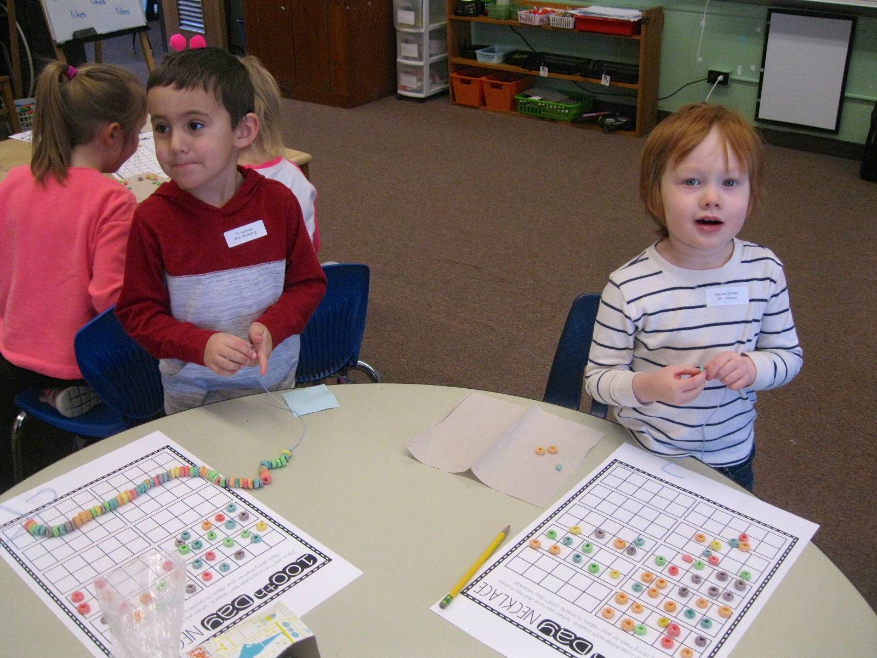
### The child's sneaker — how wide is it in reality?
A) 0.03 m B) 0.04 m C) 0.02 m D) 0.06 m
D

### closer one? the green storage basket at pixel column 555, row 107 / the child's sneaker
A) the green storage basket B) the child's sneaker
B

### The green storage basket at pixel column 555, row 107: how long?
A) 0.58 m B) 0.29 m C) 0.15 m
B

